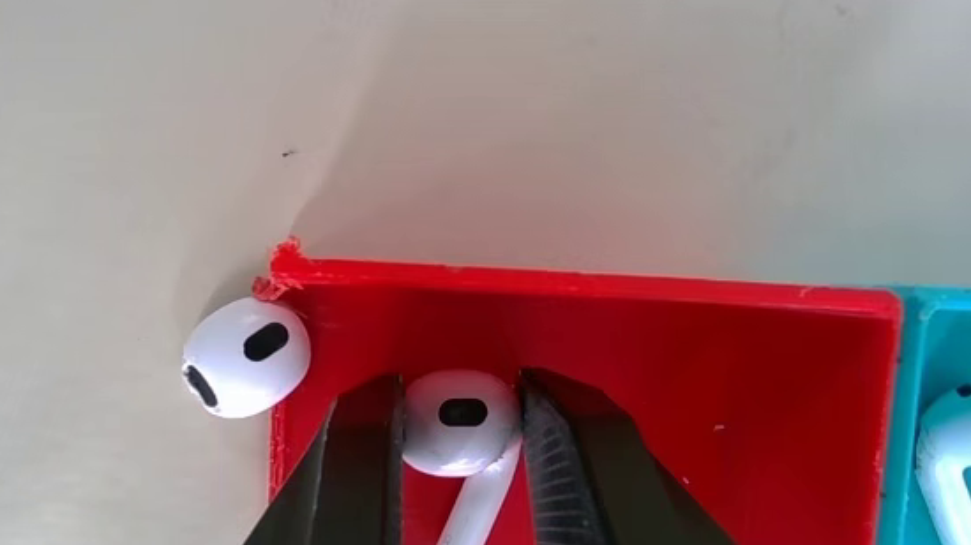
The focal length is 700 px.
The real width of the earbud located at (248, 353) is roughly 0.02 metres.
